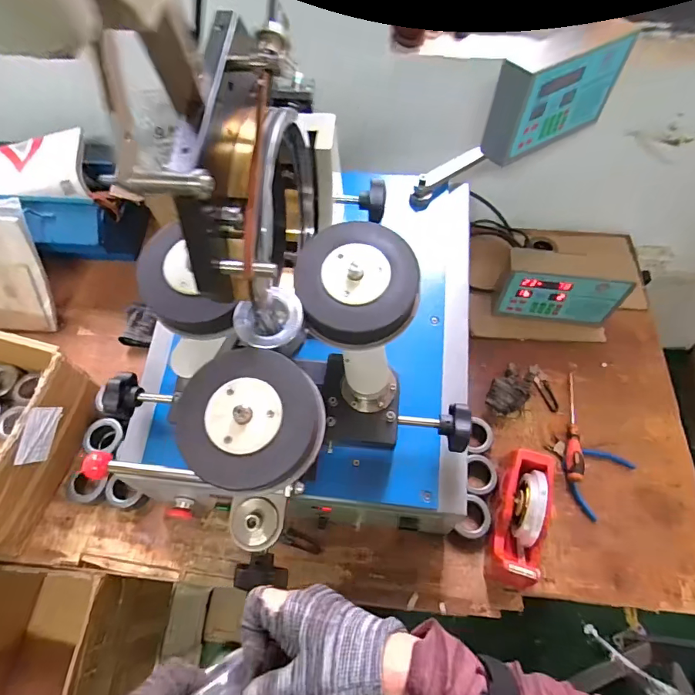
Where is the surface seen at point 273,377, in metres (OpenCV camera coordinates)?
(-0.071, 0.029, 0.417)

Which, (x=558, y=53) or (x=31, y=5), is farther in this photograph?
(x=558, y=53)

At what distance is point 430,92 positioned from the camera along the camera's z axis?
0.801 metres

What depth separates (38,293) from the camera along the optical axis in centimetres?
90.1

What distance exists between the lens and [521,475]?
27.84 inches

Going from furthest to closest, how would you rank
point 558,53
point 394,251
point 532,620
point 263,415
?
point 532,620 → point 558,53 → point 394,251 → point 263,415

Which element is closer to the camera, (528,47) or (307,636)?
(307,636)

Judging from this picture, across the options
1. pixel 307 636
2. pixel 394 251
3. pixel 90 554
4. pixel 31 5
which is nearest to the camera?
pixel 31 5

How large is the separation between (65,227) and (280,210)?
57.7 centimetres

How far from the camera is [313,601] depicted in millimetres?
318

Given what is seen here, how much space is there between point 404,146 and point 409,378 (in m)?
0.499

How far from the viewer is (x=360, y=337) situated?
1.474ft

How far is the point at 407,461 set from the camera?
1.968 ft

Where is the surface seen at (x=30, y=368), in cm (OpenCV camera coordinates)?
(-63.3, 4.2, 86.8)

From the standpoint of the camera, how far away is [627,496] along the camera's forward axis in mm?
732

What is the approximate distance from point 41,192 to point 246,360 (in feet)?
2.555

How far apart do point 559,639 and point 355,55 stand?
1.500 metres

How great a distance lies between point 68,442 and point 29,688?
1.888 feet

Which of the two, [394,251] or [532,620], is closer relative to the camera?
[394,251]

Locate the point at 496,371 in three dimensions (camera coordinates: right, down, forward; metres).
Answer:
(0.293, 0.048, 0.854)

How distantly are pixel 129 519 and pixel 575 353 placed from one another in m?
0.912

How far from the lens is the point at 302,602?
0.316 m

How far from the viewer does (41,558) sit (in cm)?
73.8
